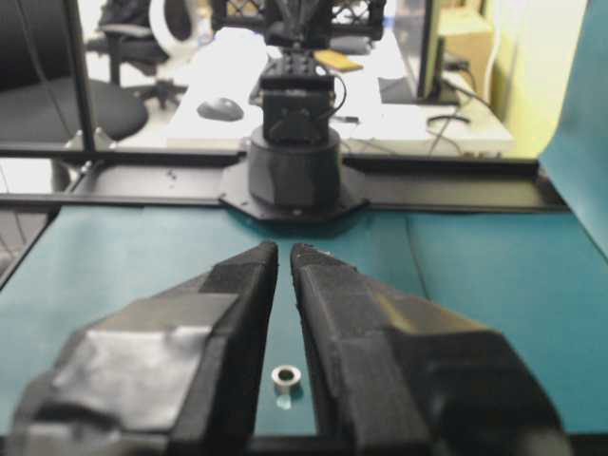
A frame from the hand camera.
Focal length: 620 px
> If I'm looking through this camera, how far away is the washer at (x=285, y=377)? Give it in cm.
Roughly 53.5 cm.
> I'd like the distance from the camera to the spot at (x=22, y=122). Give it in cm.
Roughly 144.7 cm.
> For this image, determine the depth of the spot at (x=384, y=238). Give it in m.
Roughly 0.756 m.
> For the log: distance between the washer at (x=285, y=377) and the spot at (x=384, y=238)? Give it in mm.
Roughly 276 mm.
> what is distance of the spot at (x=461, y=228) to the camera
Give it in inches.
Roughly 31.0 in.
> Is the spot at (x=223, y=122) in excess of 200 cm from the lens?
No.
